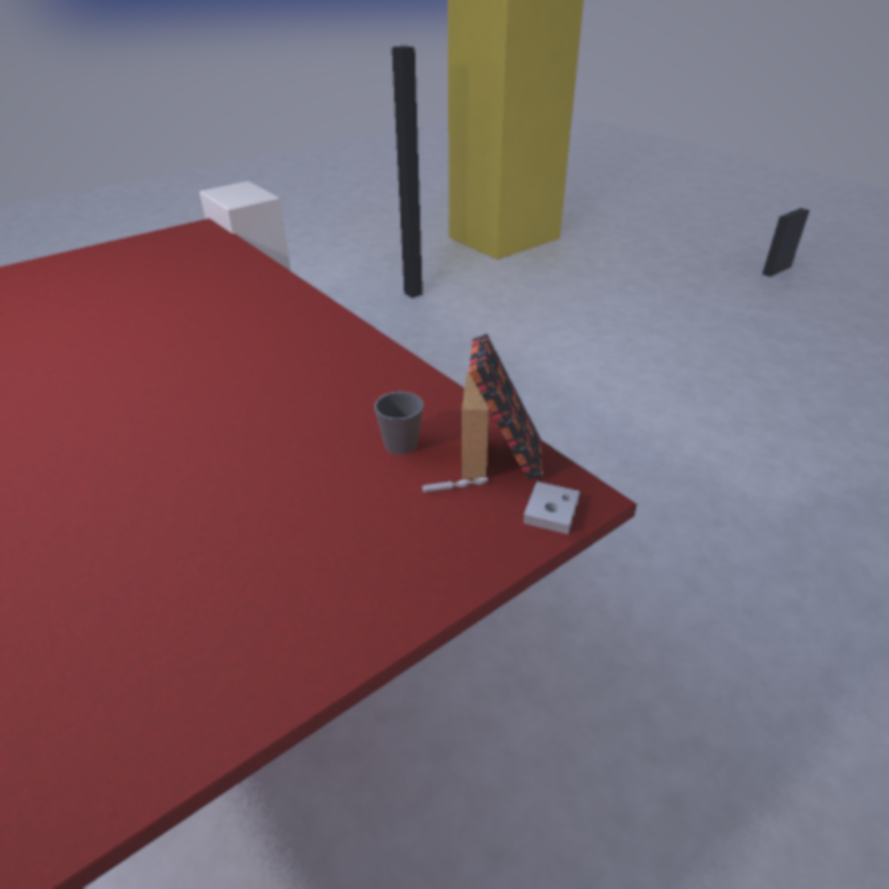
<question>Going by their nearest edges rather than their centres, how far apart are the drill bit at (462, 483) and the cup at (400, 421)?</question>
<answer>8.9 cm</answer>
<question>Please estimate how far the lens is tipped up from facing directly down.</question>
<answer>52°</answer>
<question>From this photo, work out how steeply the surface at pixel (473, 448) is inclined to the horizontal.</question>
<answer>90°</answer>
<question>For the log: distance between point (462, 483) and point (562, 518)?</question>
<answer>16.3 cm</answer>
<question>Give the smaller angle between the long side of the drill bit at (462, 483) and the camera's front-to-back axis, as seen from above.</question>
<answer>79°</answer>
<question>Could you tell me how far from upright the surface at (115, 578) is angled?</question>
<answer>90°</answer>
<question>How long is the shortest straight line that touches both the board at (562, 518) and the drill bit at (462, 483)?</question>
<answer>7.3 cm</answer>
